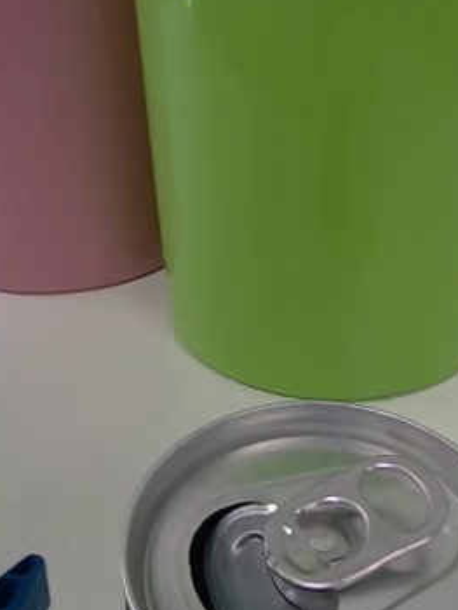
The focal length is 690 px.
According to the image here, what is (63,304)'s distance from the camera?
34.4 centimetres

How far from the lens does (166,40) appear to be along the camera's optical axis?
236mm

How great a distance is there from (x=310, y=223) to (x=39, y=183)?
147 millimetres

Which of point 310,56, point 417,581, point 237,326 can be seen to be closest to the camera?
point 417,581

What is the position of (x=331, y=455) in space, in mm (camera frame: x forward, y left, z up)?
(98, -15, -22)

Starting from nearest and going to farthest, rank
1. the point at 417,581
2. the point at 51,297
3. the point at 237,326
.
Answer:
the point at 417,581, the point at 237,326, the point at 51,297

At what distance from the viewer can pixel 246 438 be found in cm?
10.2

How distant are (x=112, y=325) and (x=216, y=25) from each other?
15.4cm

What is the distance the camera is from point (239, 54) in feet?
0.71

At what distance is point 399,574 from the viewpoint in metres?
0.08

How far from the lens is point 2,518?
22.4 centimetres

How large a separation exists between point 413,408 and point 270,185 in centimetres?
10.5

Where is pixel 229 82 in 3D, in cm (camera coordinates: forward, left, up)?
(22.3, 0.0, 6.9)

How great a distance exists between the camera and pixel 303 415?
104mm

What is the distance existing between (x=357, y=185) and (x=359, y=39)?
0.04 metres

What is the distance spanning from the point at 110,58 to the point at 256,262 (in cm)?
12.1

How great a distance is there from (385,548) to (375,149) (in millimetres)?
160

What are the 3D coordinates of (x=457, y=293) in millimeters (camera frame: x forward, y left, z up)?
(257, -86, 4)

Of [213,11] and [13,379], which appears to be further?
[13,379]

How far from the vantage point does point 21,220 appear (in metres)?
0.33

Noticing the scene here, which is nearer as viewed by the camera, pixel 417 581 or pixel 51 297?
pixel 417 581

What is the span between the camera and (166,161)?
0.27m
